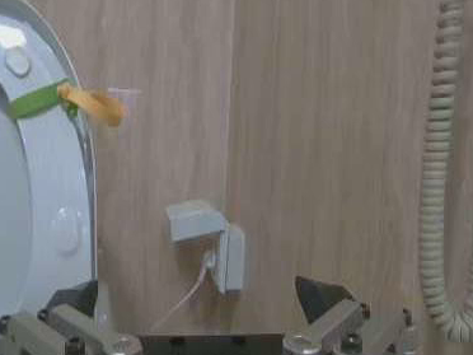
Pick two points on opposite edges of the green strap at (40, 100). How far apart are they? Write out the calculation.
Physical span ≈ 7.1 cm
Edges: (11, 112), (58, 93)
Apparent span = √((58 - 11)² + (112 - 93)²) = 51 px
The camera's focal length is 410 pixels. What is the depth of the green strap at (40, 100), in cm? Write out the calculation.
Depth = focal length × physical span / apparent span = 410 × 7.1 / 51 = 57.1 cm
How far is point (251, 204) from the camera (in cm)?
82.7
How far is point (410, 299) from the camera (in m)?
0.399
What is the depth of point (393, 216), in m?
0.426
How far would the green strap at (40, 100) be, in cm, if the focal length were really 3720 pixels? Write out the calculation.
Depth = focal length × physical span / apparent span = 3720 × 7.1 / 51 = 517.9 cm
